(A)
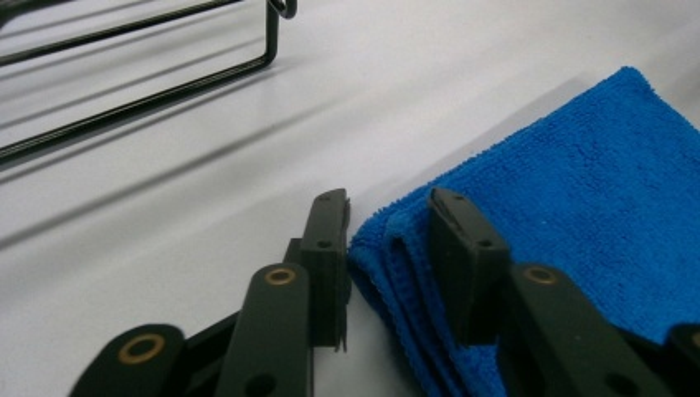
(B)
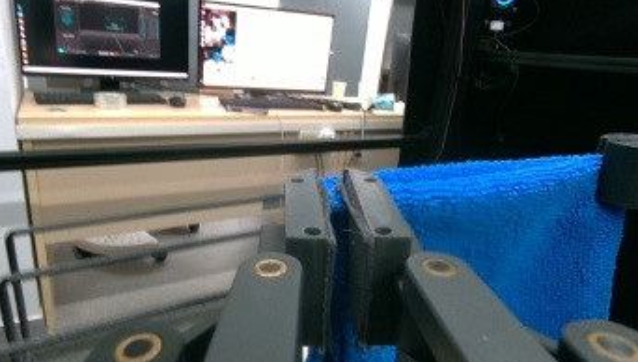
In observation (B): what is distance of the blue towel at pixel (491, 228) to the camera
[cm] 15.1 cm
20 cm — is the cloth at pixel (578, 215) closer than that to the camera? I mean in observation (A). Yes
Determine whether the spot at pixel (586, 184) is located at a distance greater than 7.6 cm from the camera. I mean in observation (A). Yes
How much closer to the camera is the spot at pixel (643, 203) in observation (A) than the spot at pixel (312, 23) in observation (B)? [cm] 170.2 cm
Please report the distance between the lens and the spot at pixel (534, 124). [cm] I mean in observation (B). 145.6 cm
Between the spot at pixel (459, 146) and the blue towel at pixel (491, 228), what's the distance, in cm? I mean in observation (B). 154.3 cm
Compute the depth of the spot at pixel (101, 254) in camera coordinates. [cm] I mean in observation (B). 168.5 cm
